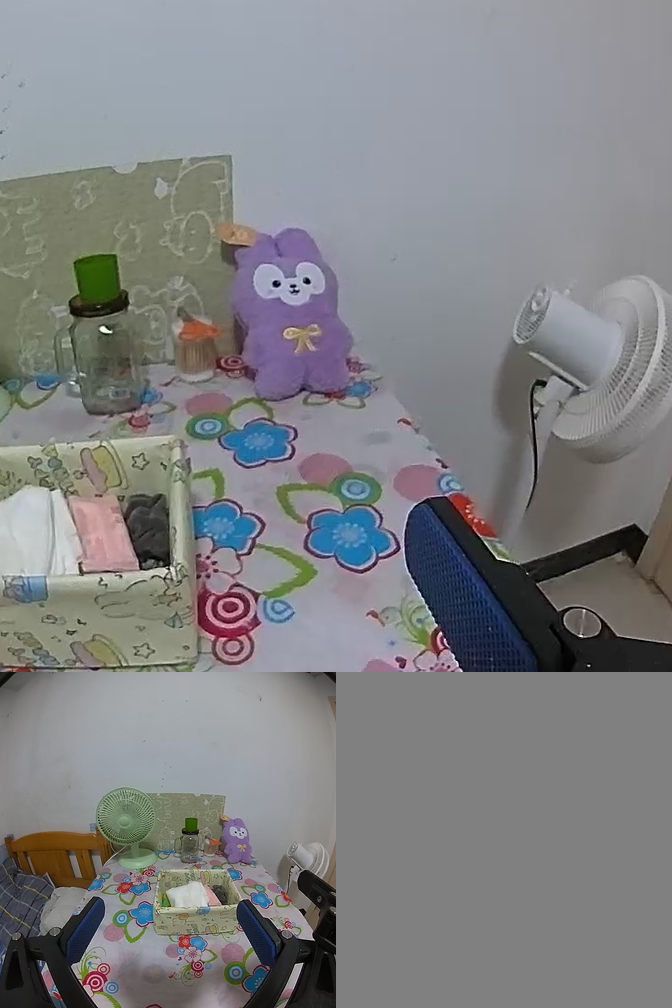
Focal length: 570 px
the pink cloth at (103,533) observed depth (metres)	0.355
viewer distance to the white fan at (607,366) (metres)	0.766
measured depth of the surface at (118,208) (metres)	0.683
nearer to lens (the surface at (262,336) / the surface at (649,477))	surface at (262,336)
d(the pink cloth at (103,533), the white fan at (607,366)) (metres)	0.703
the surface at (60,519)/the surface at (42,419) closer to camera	surface at (60,519)
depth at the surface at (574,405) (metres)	0.805
